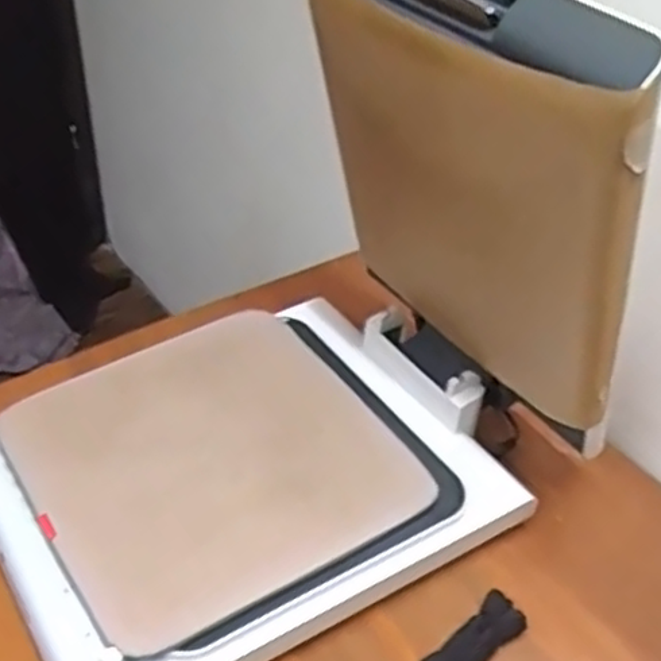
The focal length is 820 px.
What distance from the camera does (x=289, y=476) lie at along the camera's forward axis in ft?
3.041

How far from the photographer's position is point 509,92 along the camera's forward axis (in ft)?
2.222

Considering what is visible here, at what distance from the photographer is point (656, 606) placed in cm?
94.7

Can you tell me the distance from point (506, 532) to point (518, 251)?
331 mm

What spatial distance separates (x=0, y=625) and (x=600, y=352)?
27.25 inches

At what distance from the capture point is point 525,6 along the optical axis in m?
0.710

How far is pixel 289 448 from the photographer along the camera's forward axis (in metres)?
0.954

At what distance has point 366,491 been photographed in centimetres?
91.4

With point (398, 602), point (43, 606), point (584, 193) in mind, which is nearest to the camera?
point (584, 193)

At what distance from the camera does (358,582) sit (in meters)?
0.836

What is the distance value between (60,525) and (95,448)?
0.326ft

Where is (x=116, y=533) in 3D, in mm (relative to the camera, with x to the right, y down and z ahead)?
(-225, 214, 824)

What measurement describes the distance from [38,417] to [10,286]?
1.775 m

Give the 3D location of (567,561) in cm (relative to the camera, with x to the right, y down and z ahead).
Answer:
(27.5, 27.3, 96.8)

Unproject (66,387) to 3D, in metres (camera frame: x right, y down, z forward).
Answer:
(-0.327, 0.071, 0.985)

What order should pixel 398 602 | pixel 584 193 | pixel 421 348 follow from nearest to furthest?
pixel 584 193 < pixel 398 602 < pixel 421 348

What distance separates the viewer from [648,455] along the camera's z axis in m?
1.041

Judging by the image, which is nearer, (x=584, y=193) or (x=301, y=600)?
(x=584, y=193)

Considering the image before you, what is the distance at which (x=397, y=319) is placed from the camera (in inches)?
42.80

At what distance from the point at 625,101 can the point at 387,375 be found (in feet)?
1.723

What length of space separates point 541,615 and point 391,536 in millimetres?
197

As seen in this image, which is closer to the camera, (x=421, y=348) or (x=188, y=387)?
(x=188, y=387)

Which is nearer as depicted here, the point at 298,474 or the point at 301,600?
the point at 301,600
